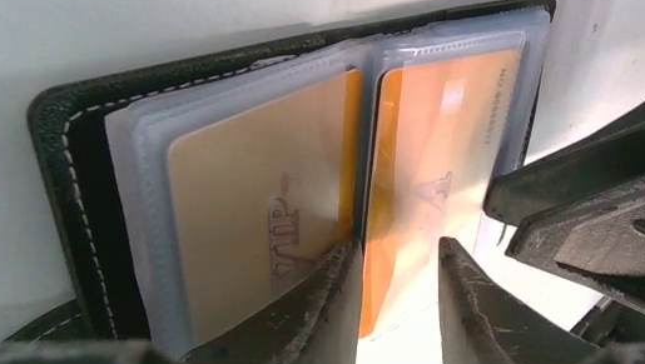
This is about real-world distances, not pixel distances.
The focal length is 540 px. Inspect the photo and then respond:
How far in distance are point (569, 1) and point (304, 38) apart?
0.13m

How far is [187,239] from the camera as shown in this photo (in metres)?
0.10

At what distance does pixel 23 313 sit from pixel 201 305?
0.03 metres

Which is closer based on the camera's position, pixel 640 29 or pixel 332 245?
pixel 332 245

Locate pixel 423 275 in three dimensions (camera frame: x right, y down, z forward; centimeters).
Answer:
(3.4, 3.1, 17.6)

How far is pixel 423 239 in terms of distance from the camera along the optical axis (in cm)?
16.5

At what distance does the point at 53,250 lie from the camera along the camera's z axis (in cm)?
9.8

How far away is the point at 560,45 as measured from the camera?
199 millimetres

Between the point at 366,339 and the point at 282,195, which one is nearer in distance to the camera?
the point at 282,195

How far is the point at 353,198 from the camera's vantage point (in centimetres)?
13.6

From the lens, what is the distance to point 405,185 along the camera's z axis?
0.15 metres

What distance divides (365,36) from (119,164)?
61 millimetres

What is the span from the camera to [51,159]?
0.09 meters

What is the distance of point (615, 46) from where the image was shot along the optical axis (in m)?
0.24

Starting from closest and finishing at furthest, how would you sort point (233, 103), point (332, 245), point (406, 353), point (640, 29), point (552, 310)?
point (233, 103) → point (332, 245) → point (406, 353) → point (640, 29) → point (552, 310)

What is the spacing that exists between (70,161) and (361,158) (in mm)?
64

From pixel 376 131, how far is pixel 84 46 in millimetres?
66

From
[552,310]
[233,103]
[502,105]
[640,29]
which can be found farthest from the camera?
[552,310]

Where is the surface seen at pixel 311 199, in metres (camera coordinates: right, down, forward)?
(-0.002, 0.004, 0.125)

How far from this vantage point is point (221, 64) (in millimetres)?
103

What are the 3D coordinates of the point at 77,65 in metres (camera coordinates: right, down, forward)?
(-0.037, -0.018, 0.089)

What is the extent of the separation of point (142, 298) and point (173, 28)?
0.05m

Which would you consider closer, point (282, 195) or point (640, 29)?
point (282, 195)
